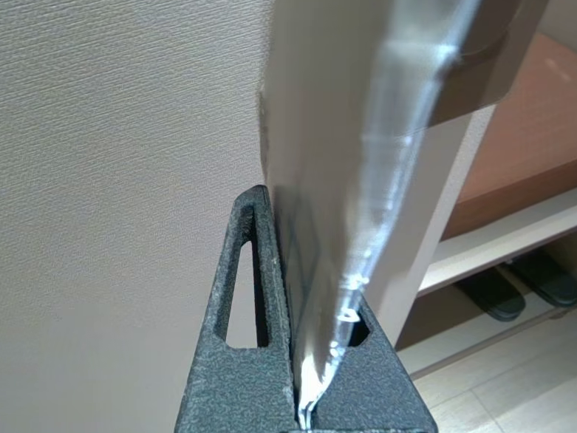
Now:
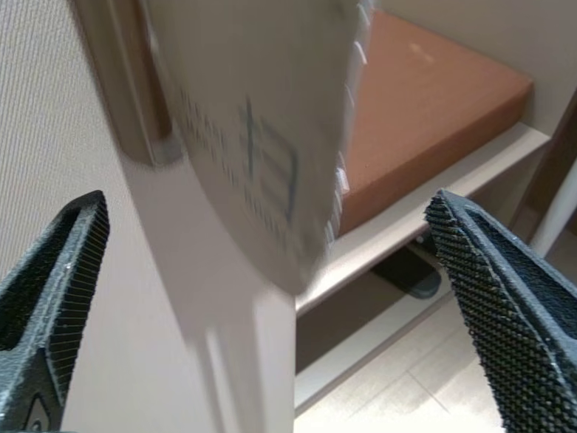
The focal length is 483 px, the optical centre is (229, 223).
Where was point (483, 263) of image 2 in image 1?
on the gripper
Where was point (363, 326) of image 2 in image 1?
[434, 335]
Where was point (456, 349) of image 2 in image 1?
[528, 378]
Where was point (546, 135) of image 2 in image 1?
out of view
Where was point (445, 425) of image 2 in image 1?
out of view
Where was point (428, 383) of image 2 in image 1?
[492, 405]
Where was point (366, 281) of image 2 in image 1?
[451, 292]
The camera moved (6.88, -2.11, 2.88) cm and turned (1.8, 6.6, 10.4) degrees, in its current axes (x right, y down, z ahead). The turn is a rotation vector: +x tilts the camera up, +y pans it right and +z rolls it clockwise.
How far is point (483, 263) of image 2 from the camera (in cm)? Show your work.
Same point in image 1: it moves with the camera, so can't triangulate
Estimated depth ≈ 9.6 cm
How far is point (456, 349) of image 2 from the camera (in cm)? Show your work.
Same point in image 1: (528, 378)
Lens distortion: small
Corrected for the turn = (528, 378) rotated by (-1.8, -6.6, -10.4) degrees = (481, 336)
Parallax in x = 481 − 456 = 25 px
Pixels from centre = 481 − 229 = 252 px
Depth = (focal length × move right − pixels from centre × move ahead) ÷ parallax = (483 × 6.88 − 252 × 2.88) ÷ 25 = (3323.04 − 725.76) ÷ 25 = 2597.28 ÷ 25 = 103.9 cm
